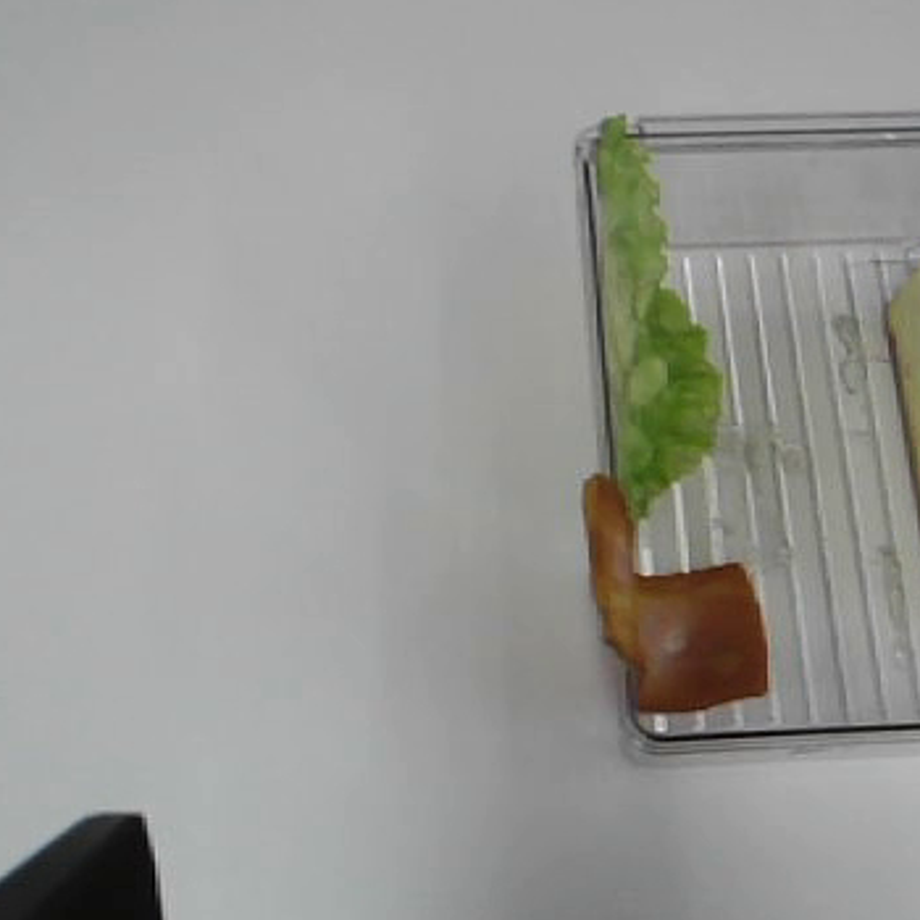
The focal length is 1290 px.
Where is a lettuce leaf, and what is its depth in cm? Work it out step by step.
Pixel: (663, 379)
Opposite edges: (636, 140), (676, 480)
Apparent span = √((676 - 636)² + (480 - 140)²) = 342 px
True span ≈ 9.5 cm
Distance from the camera = focal length × true span / apparent span = 1290 × 9.5 / 342 = 35.8 cm
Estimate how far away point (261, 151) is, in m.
0.44
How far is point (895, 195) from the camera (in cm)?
44.6
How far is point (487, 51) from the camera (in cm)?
46.3
